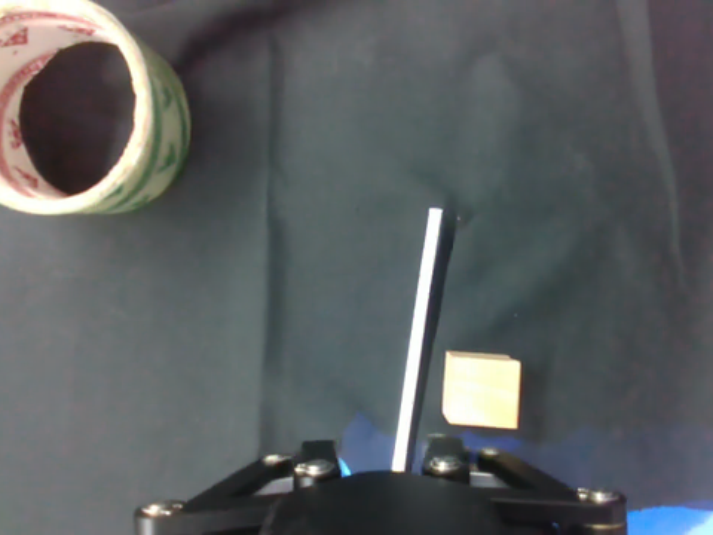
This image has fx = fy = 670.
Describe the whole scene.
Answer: A dark, slightly creased cloth covers the surface, with a roll of tape at the upper left. A thin white stick stretches up from the black gripper at the bottom, and a light wooden block lies to its right. Some bright blue shows at the bottom right.
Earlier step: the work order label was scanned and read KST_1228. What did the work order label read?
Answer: KST_1228
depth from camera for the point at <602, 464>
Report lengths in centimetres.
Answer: 31.6 cm
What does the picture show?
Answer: A robot gripper is over a dark cloth with a roll of tape, a thin white stick and a small wooden block on it.
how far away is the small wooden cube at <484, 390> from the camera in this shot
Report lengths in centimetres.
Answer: 29.3 cm
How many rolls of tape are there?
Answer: One
